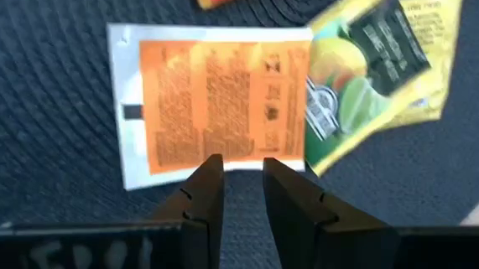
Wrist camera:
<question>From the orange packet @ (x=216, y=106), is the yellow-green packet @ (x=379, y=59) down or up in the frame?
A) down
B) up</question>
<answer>B</answer>
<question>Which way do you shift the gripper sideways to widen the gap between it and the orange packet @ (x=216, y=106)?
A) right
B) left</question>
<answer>A</answer>
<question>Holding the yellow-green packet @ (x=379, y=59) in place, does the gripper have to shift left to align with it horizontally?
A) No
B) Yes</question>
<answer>A</answer>
